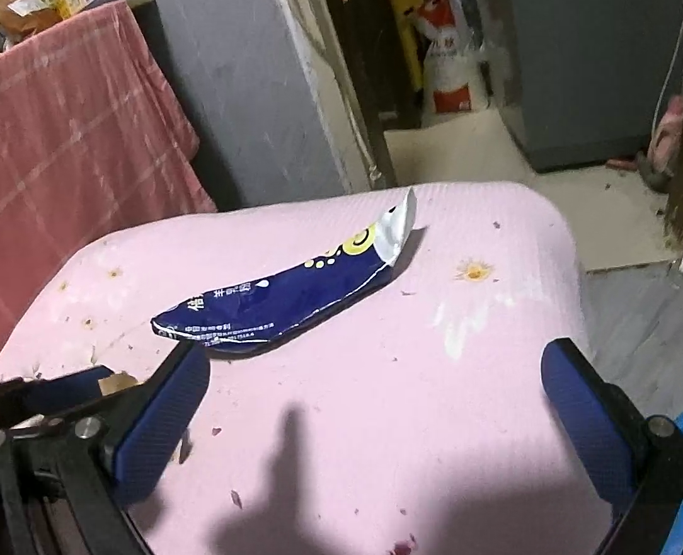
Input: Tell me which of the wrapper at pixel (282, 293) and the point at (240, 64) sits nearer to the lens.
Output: the wrapper at pixel (282, 293)
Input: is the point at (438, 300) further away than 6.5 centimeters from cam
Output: yes
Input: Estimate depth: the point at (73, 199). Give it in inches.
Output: 14.7 inches
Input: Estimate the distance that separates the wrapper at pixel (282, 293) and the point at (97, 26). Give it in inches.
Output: 18.8 inches
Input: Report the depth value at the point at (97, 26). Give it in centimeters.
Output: 35.7 centimeters
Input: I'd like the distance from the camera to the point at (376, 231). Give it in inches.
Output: 7.3 inches
